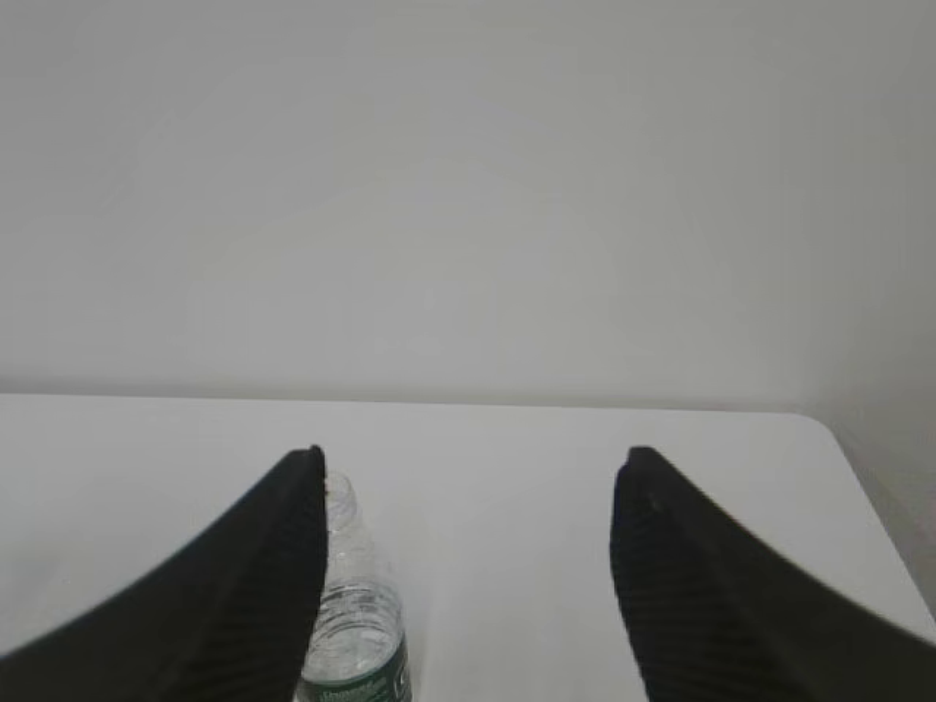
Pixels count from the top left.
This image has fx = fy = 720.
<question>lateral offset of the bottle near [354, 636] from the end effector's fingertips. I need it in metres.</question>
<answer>0.050 left</answer>
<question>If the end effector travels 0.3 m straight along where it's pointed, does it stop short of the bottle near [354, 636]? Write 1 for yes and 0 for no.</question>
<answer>0</answer>
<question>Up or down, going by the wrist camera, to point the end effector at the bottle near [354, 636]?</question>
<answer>down</answer>
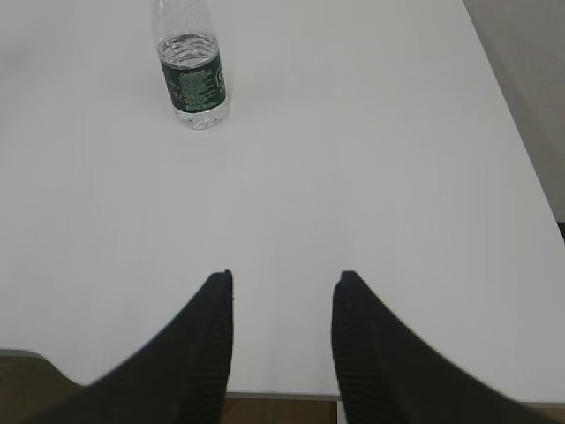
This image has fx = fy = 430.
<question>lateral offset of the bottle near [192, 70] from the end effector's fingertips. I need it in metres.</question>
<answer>0.078 left</answer>
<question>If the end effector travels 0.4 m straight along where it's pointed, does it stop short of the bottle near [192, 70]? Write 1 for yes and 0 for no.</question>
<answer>0</answer>
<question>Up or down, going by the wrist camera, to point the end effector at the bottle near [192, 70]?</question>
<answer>up</answer>
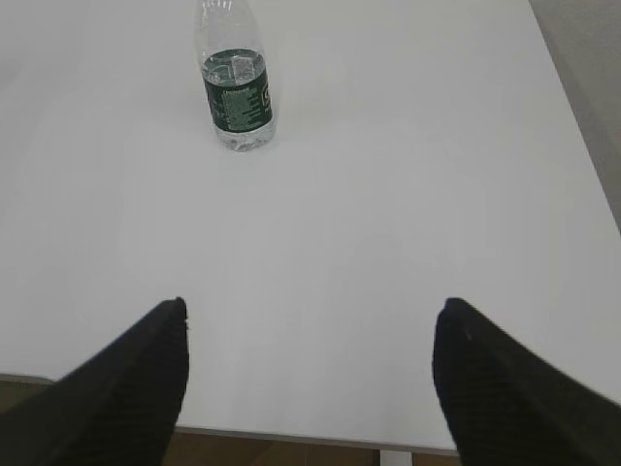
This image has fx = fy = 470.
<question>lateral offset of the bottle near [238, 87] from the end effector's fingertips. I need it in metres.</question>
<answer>0.056 left</answer>
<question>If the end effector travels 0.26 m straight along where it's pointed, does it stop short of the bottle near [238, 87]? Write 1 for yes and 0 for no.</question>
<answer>1</answer>
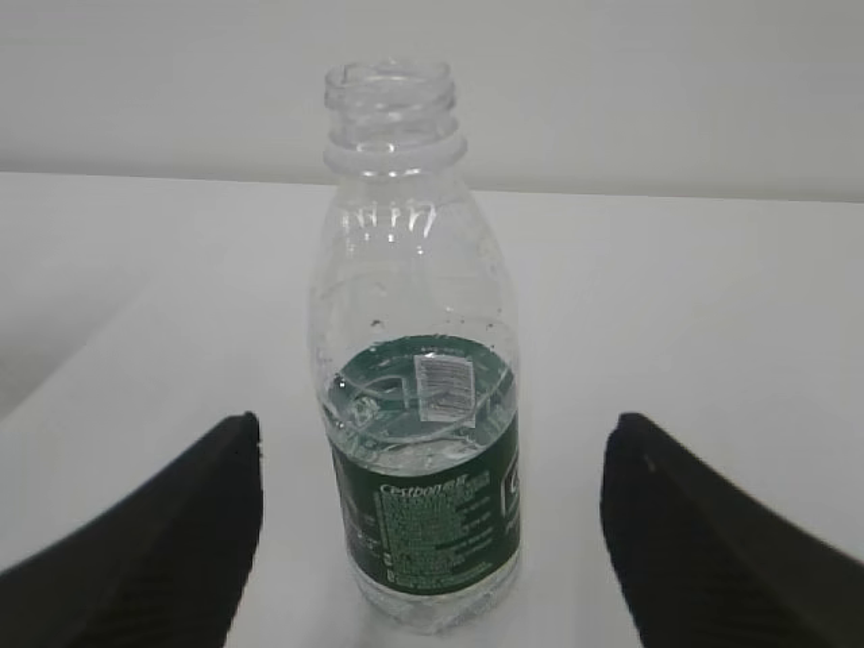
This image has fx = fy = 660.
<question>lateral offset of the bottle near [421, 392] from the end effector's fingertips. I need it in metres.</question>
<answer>0.001 left</answer>
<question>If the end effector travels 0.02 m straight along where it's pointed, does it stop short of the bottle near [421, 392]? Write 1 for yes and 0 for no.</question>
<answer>1</answer>
